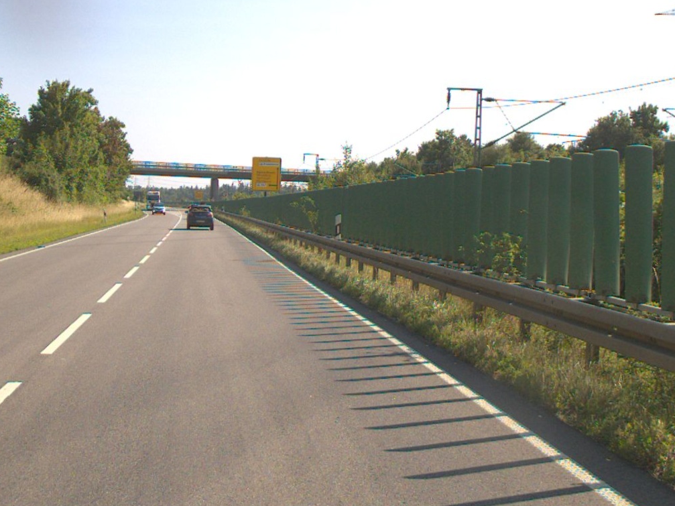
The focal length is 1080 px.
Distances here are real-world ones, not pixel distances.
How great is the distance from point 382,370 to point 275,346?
80.7 inches

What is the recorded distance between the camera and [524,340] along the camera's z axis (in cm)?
1182

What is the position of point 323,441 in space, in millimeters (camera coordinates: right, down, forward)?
(-98, 1184, 7219)

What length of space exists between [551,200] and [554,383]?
2.42m

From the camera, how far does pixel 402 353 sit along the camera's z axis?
1168 cm

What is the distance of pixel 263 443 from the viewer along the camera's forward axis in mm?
7091

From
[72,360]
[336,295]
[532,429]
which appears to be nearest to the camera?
[532,429]

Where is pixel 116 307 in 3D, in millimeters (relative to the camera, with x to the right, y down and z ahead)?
(-3370, 808, 16396)

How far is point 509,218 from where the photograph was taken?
12647 millimetres

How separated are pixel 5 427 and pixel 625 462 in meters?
4.09

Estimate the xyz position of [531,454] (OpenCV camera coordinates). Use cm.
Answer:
(120, 119, 695)

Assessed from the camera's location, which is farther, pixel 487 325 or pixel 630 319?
pixel 487 325

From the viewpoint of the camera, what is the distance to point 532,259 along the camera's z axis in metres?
11.5

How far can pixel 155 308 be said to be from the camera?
647 inches

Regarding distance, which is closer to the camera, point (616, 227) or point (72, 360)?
point (616, 227)

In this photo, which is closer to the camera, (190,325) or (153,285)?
(190,325)

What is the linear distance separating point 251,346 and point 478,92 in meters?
40.0

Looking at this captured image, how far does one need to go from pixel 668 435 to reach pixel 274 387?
3418 millimetres

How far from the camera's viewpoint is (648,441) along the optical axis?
7.01m

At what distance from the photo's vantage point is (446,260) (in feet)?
50.8

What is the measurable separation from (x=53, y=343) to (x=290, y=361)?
2.99 metres

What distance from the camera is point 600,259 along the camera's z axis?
31.5ft

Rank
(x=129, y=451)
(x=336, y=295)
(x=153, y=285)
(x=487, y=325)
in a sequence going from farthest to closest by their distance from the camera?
(x=153, y=285)
(x=336, y=295)
(x=487, y=325)
(x=129, y=451)
